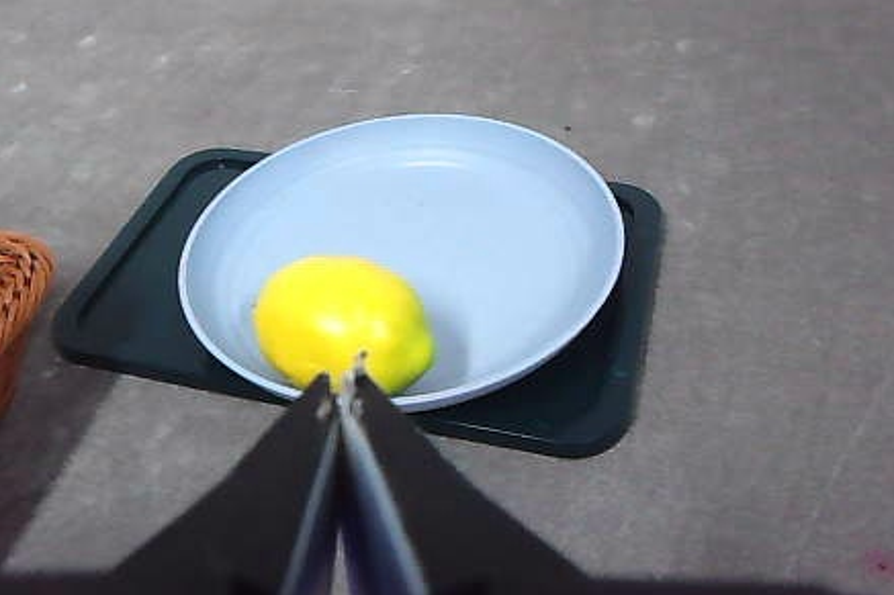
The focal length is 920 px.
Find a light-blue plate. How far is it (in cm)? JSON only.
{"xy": [496, 221], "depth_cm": 44.3}
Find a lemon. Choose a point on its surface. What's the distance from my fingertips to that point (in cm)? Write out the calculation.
Where the fingertips would meet: pixel (348, 441), depth ≈ 12.3 cm
Lemon: pixel (328, 309), depth ≈ 34.9 cm
Forward = object depth - fingertip depth = 34.9 - 12.3 = 22.6 cm
Right of the fingertips ≈ -0.6 cm
Down from the fingertips ≈ 0.4 cm
Straight-line distance = √(forward² + right² + down²) = √(22.6² + (-0.6)² + 0.4²) = 22.6 cm
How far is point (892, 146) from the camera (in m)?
0.46
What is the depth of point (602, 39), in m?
0.59
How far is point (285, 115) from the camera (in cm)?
57.1
